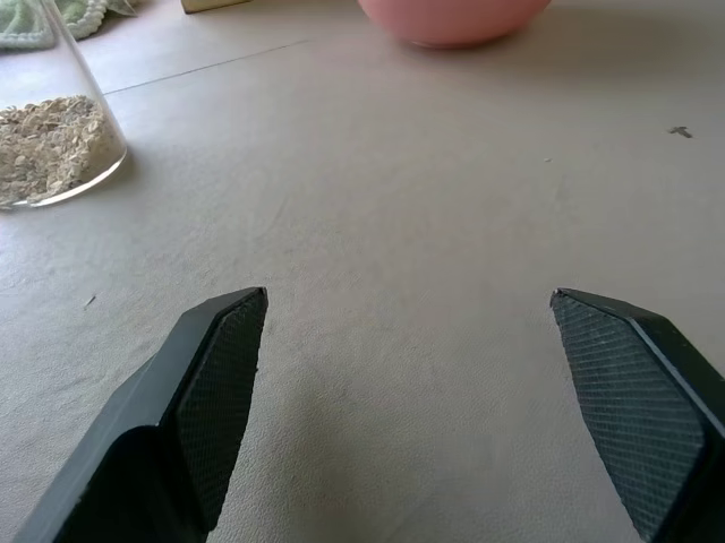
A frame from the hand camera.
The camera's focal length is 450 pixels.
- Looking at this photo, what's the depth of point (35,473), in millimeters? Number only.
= 106
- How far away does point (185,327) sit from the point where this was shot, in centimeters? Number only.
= 7.6
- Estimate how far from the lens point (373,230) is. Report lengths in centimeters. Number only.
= 15.3
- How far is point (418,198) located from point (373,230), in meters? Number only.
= 0.023
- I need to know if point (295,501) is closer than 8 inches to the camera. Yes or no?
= yes
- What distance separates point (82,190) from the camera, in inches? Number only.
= 7.6
